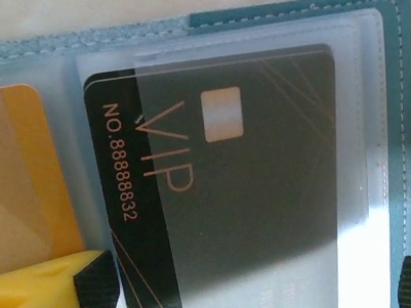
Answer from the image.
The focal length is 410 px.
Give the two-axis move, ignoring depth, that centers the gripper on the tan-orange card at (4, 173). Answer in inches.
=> left: 2.1 inches / up: 1.0 inches
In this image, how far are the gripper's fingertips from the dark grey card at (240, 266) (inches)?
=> 0.5 inches
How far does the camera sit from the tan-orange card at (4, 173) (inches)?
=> 3.3 inches
